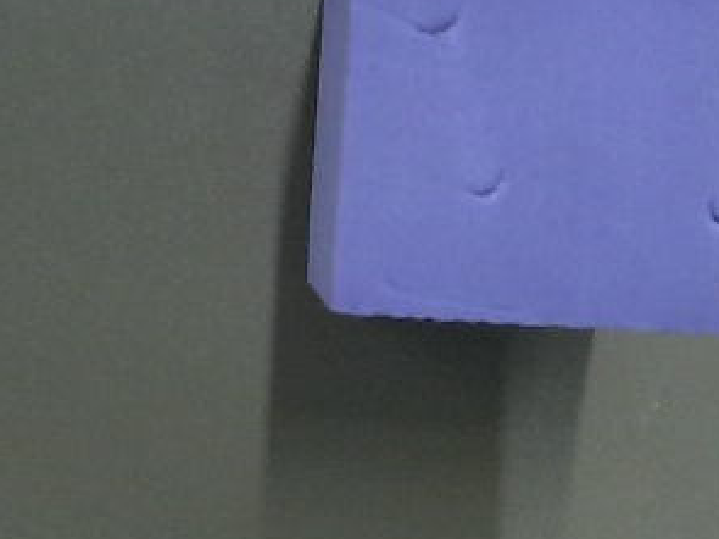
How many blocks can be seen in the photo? one
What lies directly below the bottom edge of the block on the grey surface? a dark shadow
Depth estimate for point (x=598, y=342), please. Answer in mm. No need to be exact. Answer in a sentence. The range from the camera to point (x=598, y=342) is 230 mm.
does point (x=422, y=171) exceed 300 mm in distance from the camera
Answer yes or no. no
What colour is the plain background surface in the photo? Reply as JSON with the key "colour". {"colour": "grey"}
